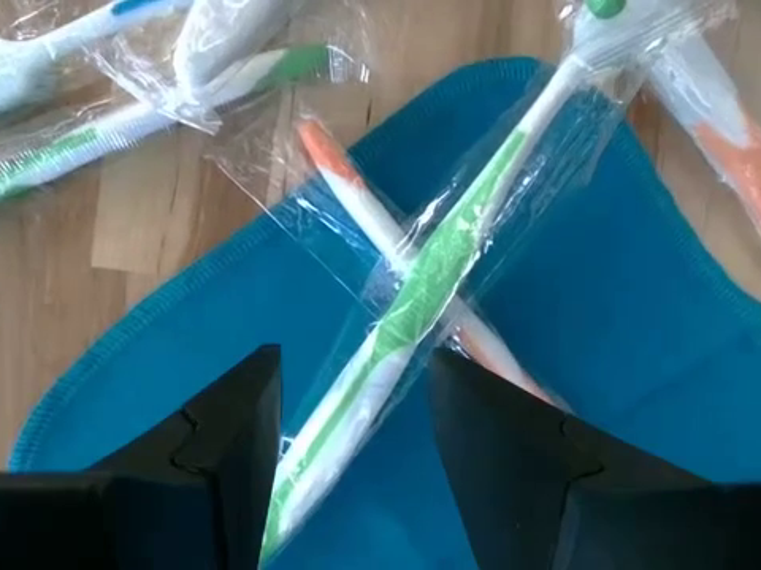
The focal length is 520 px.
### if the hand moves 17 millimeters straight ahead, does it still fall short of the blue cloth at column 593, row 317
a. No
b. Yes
b

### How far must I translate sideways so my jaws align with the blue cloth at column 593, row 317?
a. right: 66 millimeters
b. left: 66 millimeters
a

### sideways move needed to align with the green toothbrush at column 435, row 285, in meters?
right: 0.019 meters

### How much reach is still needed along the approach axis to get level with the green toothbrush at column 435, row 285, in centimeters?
1.5 centimeters

